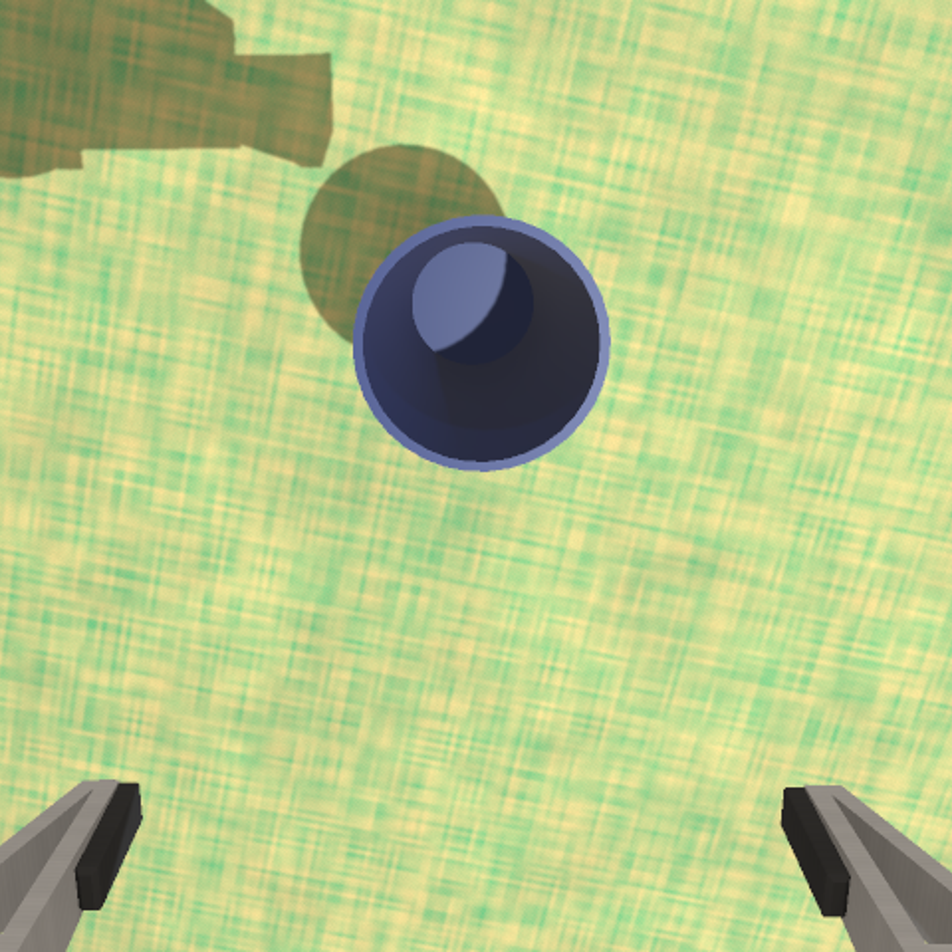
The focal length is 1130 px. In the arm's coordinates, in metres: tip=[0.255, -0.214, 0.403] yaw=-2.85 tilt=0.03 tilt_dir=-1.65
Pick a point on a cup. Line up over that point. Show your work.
Cup: pixel (480, 344)
Going straight down, the gripper lands at: (449, 333)
Offset right in the image ≈ 0.012 m
Offset up in the image ≈ -0.005 m
Image right, in the arm's axes = (cos(yaw), sin(yaw)) = (cos(-2.85), sin(-2.85)) = (-0.958, -0.287)
Image up, in the arm's axes = (-sin(yaw), cos(yaw)) = (0.287, -0.958)
Move = offset right · image right + offset up · image up = 0.012 · (-0.958, -0.287) + (-0.005) · (0.287, -0.958) = (-0.013, 0.001) m
Goal = tip + move = (0.255, -0.214) + (-0.013, 0.001) = (0.242, -0.213) m
Length of the move = √((-0.013)² + 0.001²) = 0.013 m
Lined up before moving (within 0.02 m)? 0.013 < 0.02, so yes
